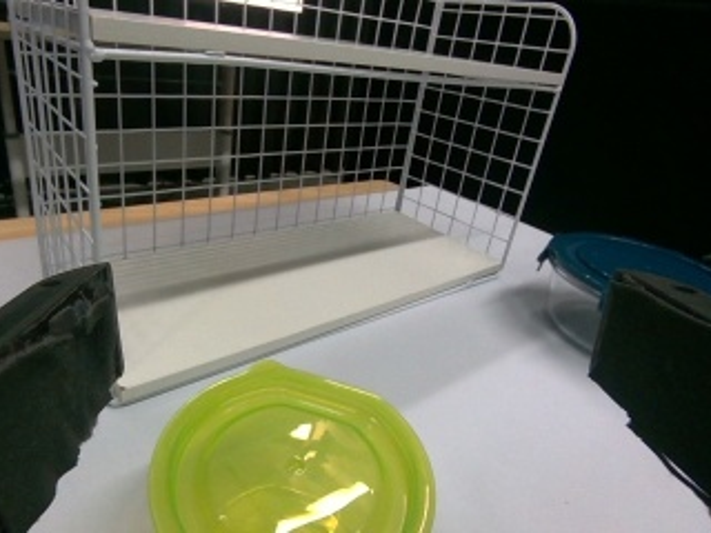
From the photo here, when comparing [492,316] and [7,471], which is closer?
[7,471]

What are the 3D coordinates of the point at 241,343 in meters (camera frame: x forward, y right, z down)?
(0.317, -0.077, 0.051)

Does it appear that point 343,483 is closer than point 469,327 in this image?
Yes

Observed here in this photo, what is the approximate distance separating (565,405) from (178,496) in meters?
0.276

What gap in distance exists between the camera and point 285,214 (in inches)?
22.31

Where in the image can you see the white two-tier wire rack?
(285, 167)

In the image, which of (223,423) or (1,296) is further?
(1,296)

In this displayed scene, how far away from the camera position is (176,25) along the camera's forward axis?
199mm

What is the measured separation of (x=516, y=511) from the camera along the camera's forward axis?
0.257 meters

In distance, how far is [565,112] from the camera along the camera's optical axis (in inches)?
49.77

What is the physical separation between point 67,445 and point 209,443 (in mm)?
121

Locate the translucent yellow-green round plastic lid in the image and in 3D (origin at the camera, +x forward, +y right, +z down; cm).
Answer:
(292,460), at (18.7, -2.5, 7.6)

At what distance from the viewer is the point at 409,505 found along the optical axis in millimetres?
176

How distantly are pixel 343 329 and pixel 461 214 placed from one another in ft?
1.197

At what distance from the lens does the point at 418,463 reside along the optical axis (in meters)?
0.193

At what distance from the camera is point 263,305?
1.189 feet

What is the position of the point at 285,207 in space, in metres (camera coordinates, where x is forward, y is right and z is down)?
(0.588, -0.087, -0.072)

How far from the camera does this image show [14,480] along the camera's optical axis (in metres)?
0.058

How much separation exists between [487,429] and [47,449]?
28.4cm
